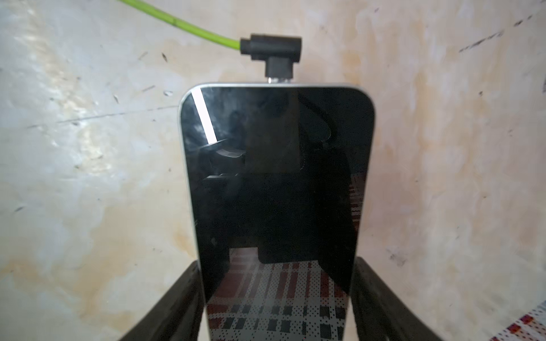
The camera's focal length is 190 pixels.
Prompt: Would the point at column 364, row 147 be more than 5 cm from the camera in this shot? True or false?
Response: true

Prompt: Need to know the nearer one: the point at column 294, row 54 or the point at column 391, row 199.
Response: the point at column 294, row 54

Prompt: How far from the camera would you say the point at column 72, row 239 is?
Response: ~9.6 cm

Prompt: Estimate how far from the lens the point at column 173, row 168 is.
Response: ~10.1 cm

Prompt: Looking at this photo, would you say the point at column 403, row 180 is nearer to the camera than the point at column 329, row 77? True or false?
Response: false

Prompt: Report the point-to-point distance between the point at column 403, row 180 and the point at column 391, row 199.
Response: ~1.6 cm

